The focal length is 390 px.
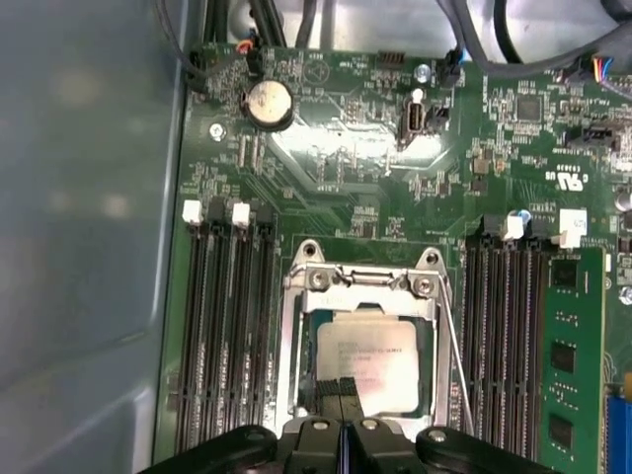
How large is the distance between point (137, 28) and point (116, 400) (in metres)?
0.134

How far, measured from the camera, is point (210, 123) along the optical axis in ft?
0.599

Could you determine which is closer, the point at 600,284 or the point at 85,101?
the point at 85,101

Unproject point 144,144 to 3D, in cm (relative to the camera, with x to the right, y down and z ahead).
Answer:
(-6.5, -3.7, 15.0)

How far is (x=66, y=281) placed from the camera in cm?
10.6

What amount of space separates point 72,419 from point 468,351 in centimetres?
15.1

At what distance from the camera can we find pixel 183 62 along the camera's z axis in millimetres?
162

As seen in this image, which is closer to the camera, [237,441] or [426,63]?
[237,441]

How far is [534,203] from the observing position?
18.2 centimetres

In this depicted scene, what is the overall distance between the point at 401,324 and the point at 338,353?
0.097 feet

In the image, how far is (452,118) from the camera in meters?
0.185

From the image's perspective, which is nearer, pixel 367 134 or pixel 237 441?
pixel 237 441

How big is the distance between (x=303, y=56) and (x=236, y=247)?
0.096 m

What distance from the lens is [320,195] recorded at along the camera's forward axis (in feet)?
0.592

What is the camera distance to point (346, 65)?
7.31 inches

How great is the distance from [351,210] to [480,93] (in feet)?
0.277

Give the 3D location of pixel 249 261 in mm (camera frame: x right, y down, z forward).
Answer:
(-29, 9, 174)

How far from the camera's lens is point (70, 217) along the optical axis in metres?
0.107

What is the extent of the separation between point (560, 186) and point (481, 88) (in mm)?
59

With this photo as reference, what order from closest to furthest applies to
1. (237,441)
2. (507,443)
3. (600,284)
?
(237,441)
(600,284)
(507,443)

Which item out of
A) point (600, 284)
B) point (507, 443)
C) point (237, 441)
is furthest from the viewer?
point (507, 443)

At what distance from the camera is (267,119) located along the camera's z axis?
0.177 m

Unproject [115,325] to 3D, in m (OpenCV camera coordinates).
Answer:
(-0.069, 0.029, 0.135)
